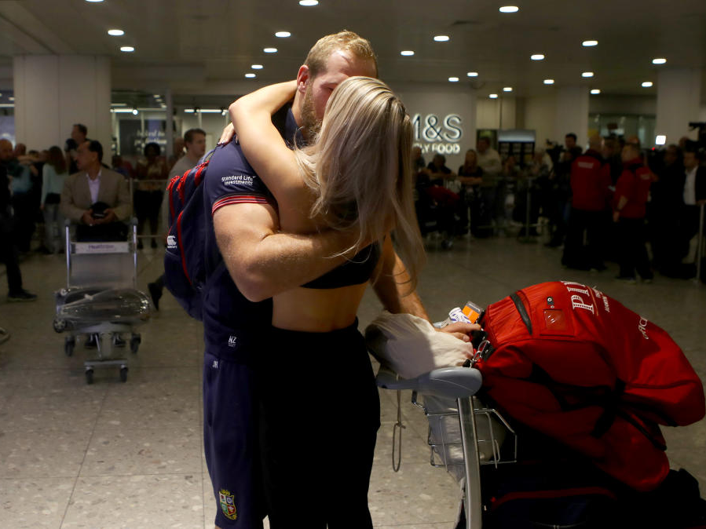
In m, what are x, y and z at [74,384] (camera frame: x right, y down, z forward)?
(-1.76, 0.76, 4.90)

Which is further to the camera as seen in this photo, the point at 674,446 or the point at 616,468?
the point at 674,446

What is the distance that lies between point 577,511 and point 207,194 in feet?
4.17

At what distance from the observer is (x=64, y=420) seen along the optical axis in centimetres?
421

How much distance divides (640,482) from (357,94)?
1248 millimetres

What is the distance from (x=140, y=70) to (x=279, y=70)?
119 inches

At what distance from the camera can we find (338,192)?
1514 mm

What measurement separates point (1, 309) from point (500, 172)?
397 inches

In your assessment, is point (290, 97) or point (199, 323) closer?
point (290, 97)

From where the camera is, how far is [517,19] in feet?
35.5

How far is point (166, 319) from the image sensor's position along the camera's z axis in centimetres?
682

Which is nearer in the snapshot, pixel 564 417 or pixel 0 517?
pixel 564 417

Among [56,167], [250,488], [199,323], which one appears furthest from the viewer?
[56,167]

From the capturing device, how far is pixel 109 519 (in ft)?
9.90

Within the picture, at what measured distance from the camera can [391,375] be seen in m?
1.82

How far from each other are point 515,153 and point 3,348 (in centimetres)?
2066

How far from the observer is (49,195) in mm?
11273

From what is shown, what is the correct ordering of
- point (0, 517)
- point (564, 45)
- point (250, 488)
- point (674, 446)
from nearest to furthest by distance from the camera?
point (250, 488) → point (0, 517) → point (674, 446) → point (564, 45)

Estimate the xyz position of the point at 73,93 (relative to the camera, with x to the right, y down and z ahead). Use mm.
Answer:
(-5023, -3069, 13950)

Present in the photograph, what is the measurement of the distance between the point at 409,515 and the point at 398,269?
1.45 m

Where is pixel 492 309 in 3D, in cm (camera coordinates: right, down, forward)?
(38, 12, 209)

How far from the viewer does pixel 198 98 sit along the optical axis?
21.4 metres

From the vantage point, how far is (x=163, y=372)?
518 centimetres
